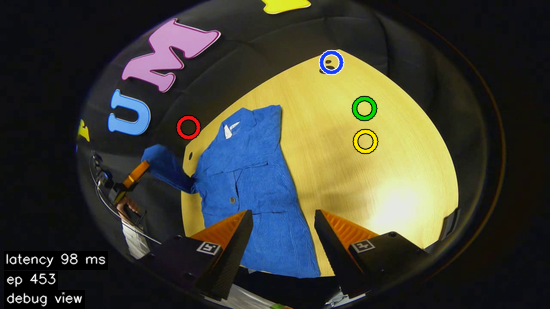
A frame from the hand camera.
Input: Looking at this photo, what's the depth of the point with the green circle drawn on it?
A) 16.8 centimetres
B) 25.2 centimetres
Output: B) 25.2 centimetres
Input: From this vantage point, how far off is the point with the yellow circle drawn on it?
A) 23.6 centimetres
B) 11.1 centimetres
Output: A) 23.6 centimetres
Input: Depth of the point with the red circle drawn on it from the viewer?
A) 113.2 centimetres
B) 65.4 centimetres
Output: B) 65.4 centimetres
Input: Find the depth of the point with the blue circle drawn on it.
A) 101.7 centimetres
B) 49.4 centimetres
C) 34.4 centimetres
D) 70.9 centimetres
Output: C) 34.4 centimetres
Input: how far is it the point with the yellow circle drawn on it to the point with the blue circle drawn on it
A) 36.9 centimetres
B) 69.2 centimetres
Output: A) 36.9 centimetres
